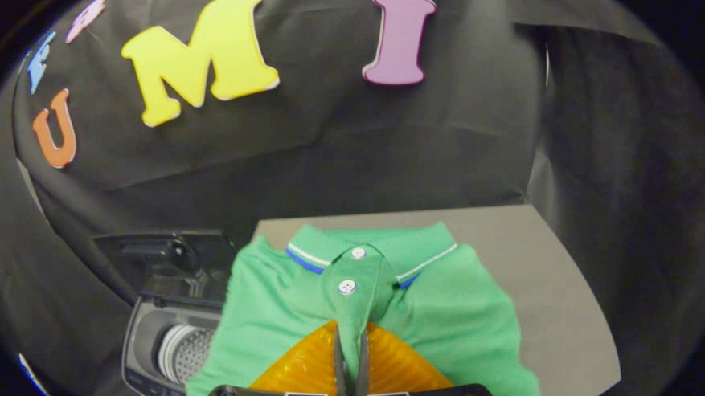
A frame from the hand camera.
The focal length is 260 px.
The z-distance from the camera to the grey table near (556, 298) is 19.5 cm.
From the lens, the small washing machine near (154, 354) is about 38.0 cm away.
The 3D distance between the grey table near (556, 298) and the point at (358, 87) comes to 58.7 cm.
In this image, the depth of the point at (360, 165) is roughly 71.3 cm.
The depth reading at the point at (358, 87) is 56.5 cm.
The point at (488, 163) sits 64.7 cm from the camera.
